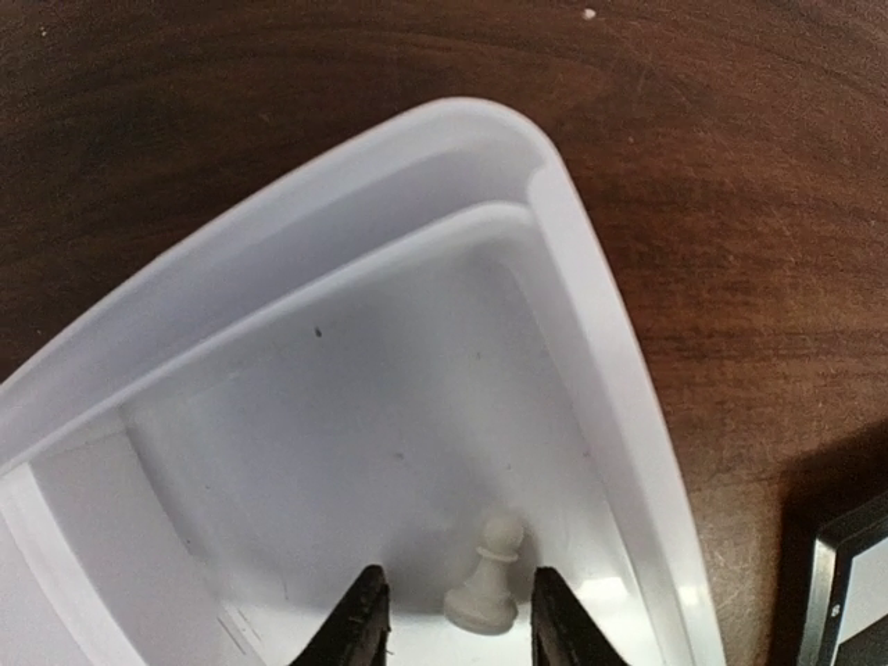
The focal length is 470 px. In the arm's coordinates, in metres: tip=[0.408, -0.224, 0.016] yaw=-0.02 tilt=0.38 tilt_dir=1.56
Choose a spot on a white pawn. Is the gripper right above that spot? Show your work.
White pawn: pixel (482, 607)
Going straight down, the gripper lands at: (461, 588)
Offset right in the image ≈ 0.004 m
Offset up in the image ≈ -0.003 m
Image right, in the arm's axes = (cos(yaw), sin(yaw)) = (cos(-0.02), sin(-0.02)) = (1.000, -0.020)
Image up, in the arm's axes = (-sin(yaw), cos(yaw)) = (0.020, 1.000)
Move = offset right · image right + offset up · image up = 0.004 · (1.000, -0.020) + (-0.003) · (0.020, 1.000) = (0.004, -0.003) m
Target = tip + move = (0.408, -0.224) + (0.004, -0.003) = (0.412, -0.227) m
Distance to move = √(0.004² + (-0.003)²) = 0.005 m
Lined up (within 0.02 m)? 0.005 < 0.02, so yes
